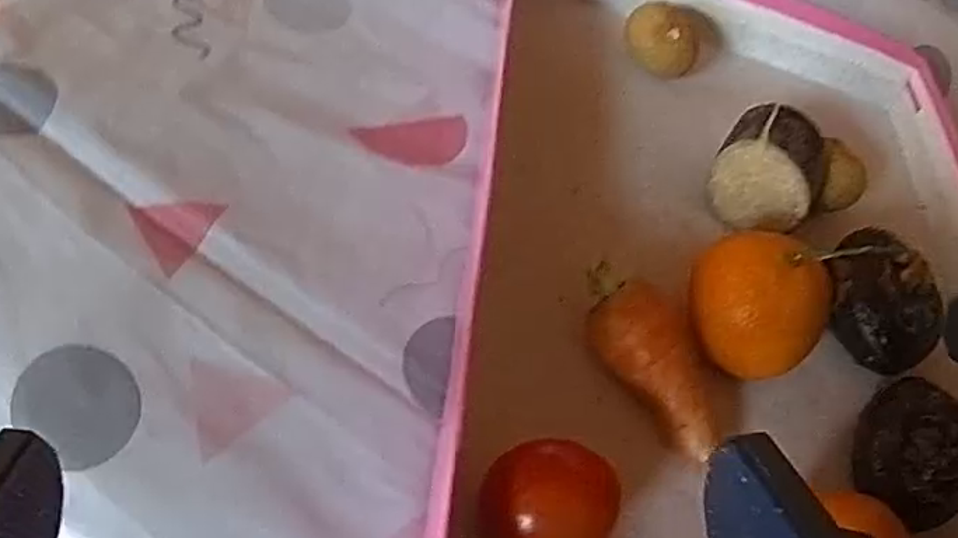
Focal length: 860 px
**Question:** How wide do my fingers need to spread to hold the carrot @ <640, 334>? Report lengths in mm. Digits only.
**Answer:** 21

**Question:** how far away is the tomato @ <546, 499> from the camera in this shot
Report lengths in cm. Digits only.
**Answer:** 16.5

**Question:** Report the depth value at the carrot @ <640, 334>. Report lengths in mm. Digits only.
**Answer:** 205

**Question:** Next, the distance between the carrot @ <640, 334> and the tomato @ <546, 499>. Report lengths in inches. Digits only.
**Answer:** 2.2

